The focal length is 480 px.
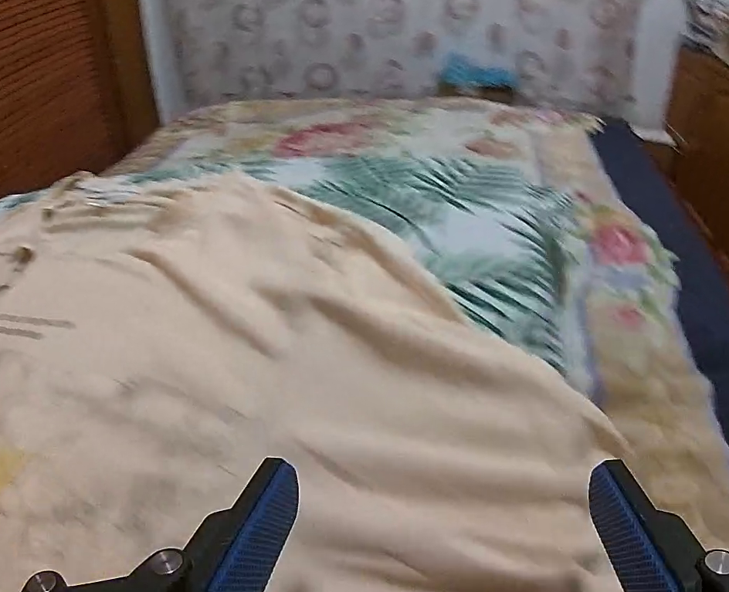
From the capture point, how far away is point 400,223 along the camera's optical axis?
0.322 meters

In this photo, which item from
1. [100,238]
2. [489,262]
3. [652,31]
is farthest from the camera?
[652,31]

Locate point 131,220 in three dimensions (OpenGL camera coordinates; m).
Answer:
(-0.191, 0.064, -0.355)

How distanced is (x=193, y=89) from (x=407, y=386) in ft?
8.099

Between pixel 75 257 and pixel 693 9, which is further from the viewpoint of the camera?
pixel 693 9

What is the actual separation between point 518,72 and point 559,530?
2089mm

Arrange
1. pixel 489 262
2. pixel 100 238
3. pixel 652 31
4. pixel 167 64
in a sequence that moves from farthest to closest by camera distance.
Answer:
pixel 167 64 → pixel 652 31 → pixel 100 238 → pixel 489 262

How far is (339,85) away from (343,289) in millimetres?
2072

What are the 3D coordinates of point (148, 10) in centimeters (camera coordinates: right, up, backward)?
(-112.1, 140.2, -188.6)

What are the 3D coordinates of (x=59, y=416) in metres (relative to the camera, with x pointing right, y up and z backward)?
(-0.166, -0.057, -0.212)

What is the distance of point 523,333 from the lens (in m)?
0.233

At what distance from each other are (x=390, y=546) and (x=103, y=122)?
1538mm

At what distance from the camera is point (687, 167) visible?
157.7cm

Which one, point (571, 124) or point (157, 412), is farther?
point (571, 124)

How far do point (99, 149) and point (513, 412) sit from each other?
1501 millimetres

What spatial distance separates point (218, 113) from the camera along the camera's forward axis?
4.943ft

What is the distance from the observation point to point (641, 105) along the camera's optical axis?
5.876ft

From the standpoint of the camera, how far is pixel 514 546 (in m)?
0.149

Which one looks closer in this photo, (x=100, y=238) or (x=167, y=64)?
(x=100, y=238)

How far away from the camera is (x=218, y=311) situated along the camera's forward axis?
0.252 m

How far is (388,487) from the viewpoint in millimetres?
170

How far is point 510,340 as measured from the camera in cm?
22.8

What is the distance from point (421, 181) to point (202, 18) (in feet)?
7.262
